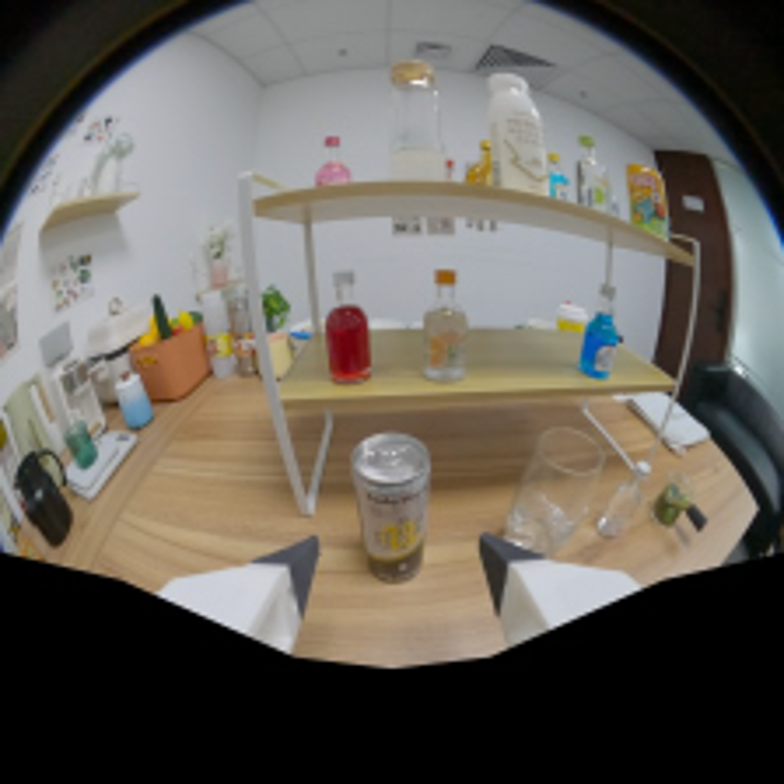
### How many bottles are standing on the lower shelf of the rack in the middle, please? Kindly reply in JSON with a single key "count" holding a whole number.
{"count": 3}

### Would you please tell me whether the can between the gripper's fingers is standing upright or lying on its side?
The can is standing upright.

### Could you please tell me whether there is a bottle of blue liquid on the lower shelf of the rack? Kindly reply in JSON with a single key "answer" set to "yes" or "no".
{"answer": "yes"}

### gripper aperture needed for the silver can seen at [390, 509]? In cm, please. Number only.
4.7

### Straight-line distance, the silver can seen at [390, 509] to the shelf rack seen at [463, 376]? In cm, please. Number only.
14.2

